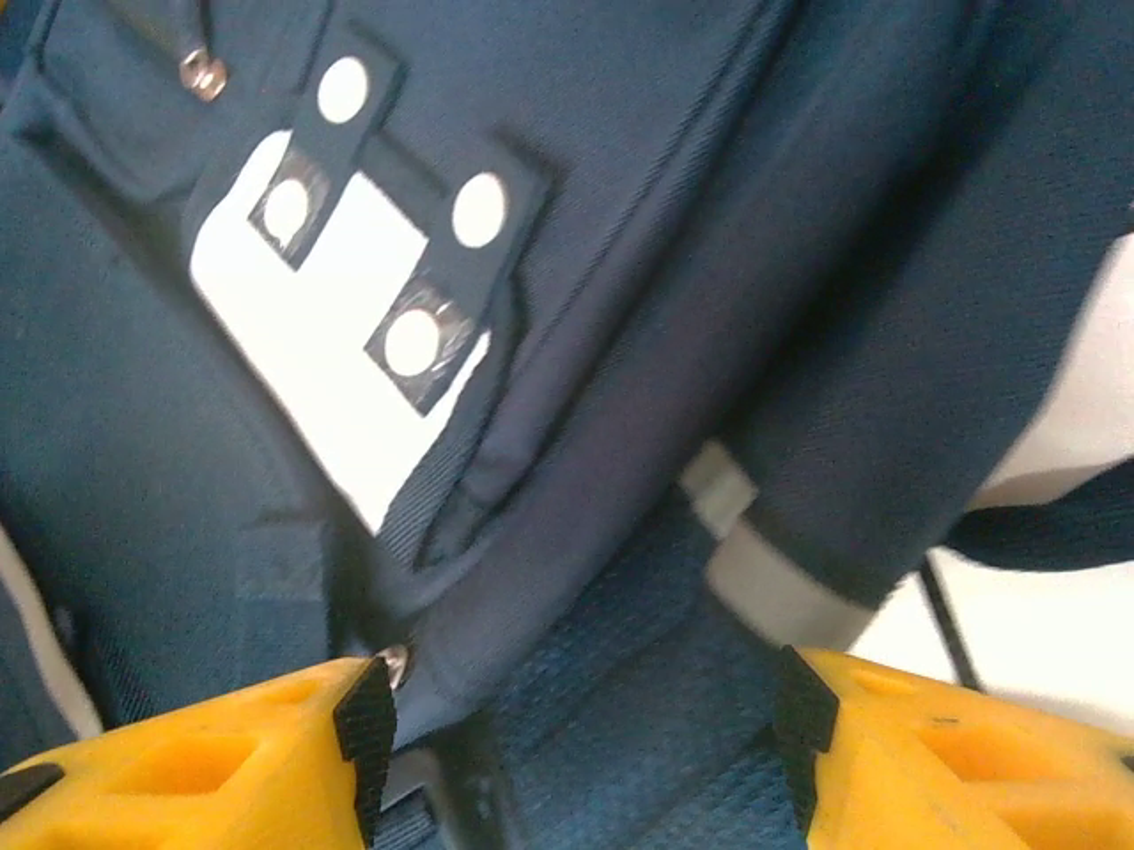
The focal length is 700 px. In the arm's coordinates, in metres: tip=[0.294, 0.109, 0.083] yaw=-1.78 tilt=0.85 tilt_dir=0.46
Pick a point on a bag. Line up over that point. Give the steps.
Bag: at (603, 355)
Going straight down, the gripper lands at: (677, 662)
Gap right in the image: about -0.015 m
Gap up in the image: about 0.056 m
Image right, in the arm's axes = (cos(yaw), sin(yaw)) = (cos(-1.78), sin(-1.78)) = (-0.208, -0.978)
Image up, in the arm's axes = (-sin(yaw), cos(yaw)) = (0.978, -0.208)
Move = gap right * image right + gap up * image up = -0.015 * (-0.208, -0.978) + 0.056 * (0.978, -0.208) = (0.058, 0.003) m
Target = tip + move = (0.294, 0.109) + (0.058, 0.003) = (0.352, 0.112) m
Distance to move = sqrt(0.058^2 + 0.003^2) = 0.058 m
Lined up to begin with (within 0.02 m)? 0.058 >= 0.02, so no
